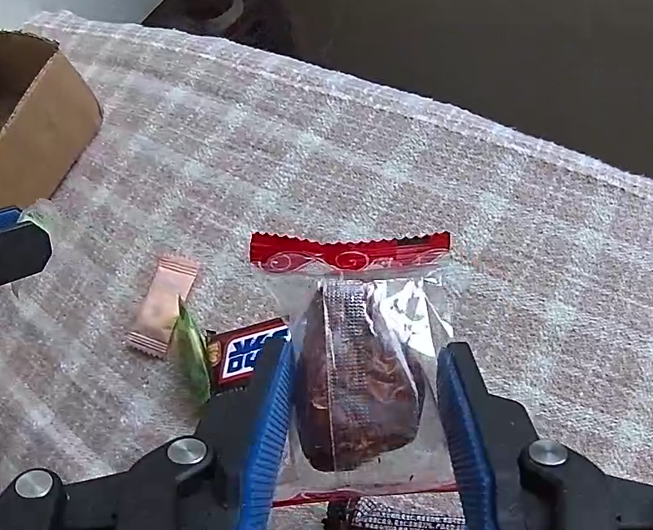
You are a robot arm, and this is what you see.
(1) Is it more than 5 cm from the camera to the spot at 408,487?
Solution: Yes.
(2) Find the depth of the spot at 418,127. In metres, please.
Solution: The depth is 0.246 m.
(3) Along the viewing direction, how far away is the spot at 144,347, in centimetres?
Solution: Approximately 22.5 cm.
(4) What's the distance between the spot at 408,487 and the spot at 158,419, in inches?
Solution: Best guess: 5.3 in.
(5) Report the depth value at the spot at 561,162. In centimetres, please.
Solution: About 22.2 cm from the camera.
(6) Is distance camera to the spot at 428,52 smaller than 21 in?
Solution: No.
